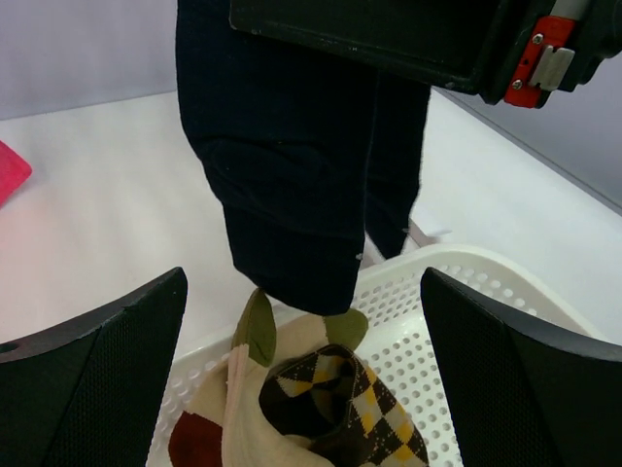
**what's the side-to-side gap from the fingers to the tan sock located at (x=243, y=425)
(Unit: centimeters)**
4.0 centimeters to the left

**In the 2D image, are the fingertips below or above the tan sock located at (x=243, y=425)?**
above

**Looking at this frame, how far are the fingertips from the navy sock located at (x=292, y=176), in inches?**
about 1.7 inches

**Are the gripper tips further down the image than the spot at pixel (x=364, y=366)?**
no

